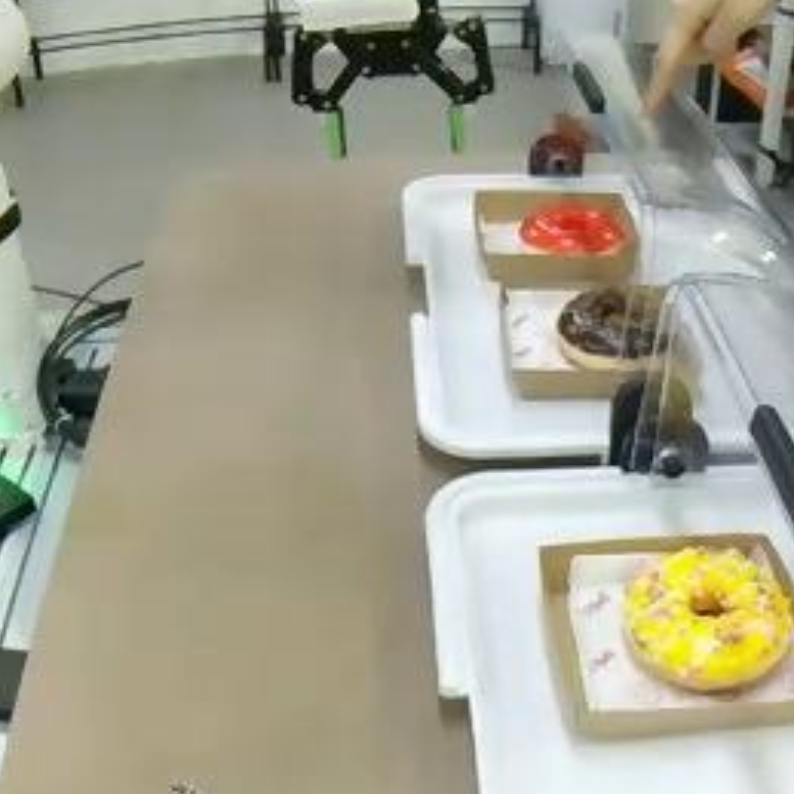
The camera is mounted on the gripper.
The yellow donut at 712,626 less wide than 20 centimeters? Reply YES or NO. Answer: YES
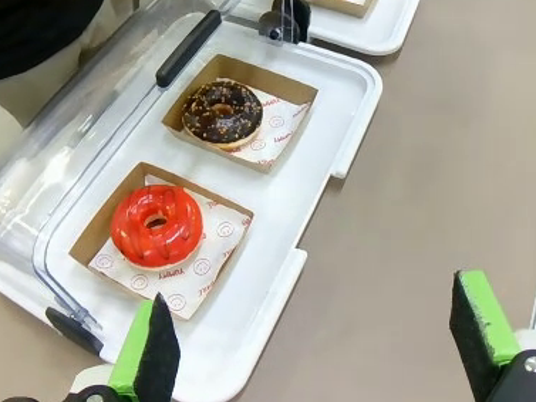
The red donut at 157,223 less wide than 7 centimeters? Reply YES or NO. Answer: NO
